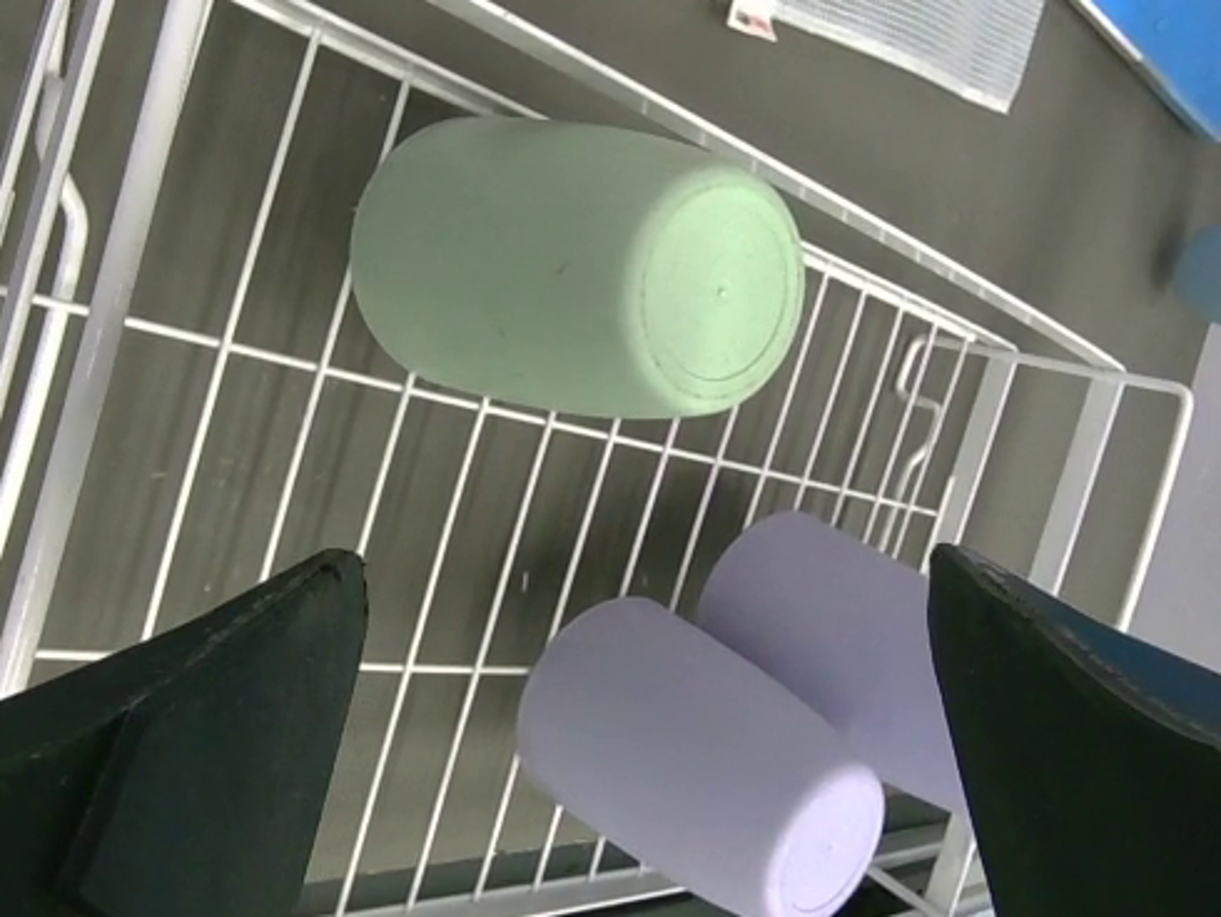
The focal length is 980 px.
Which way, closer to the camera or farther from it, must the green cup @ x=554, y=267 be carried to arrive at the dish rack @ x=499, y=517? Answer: Farther.
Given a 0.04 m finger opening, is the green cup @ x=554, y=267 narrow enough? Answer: No.
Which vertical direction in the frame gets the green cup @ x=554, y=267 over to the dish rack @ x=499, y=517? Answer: Down.
